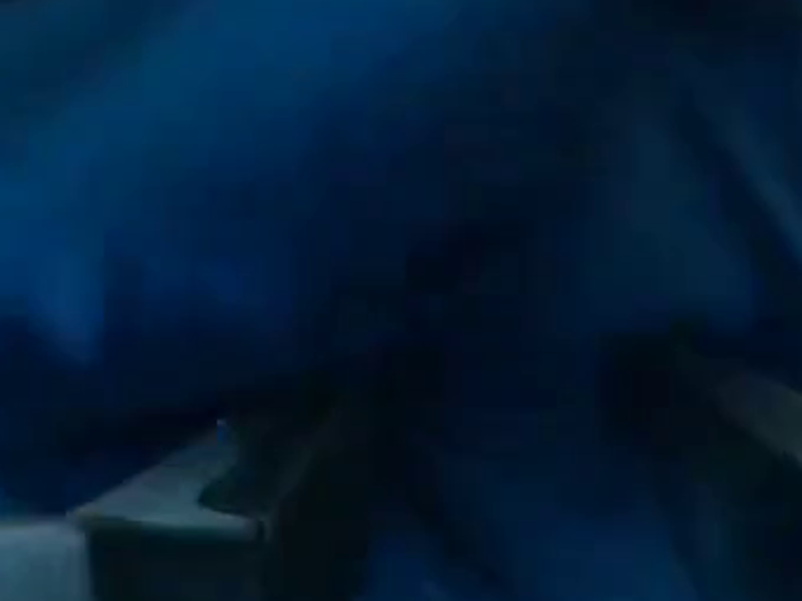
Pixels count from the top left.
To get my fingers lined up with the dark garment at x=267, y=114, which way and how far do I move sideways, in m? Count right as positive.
-0.031
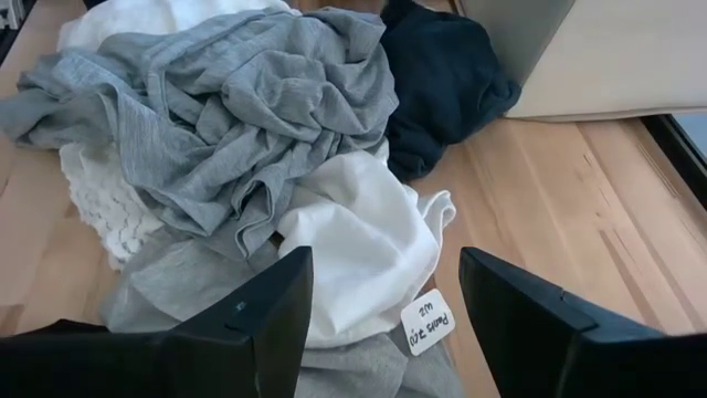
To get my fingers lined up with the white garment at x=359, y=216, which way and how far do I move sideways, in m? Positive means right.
-0.011
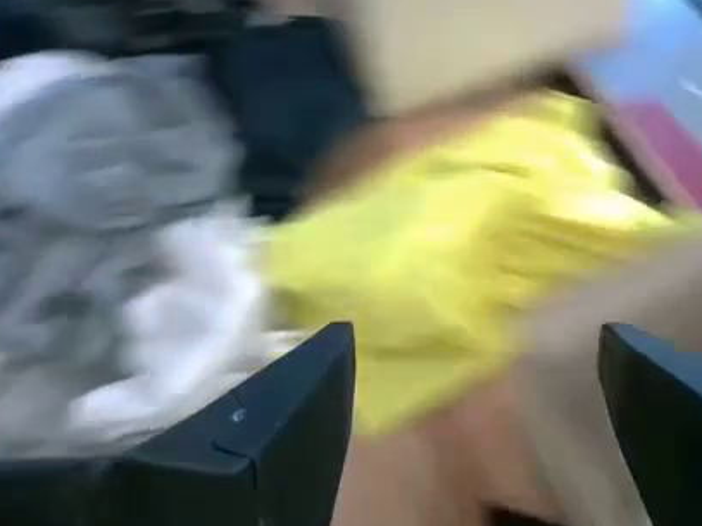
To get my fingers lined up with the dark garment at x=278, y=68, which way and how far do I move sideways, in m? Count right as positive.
-0.148
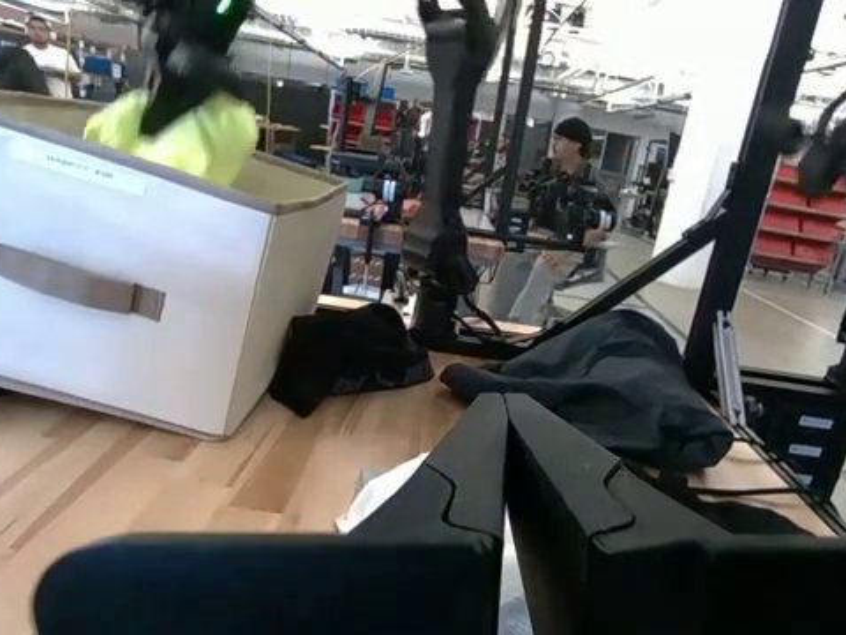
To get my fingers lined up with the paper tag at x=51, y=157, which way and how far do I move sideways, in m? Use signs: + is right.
-0.299
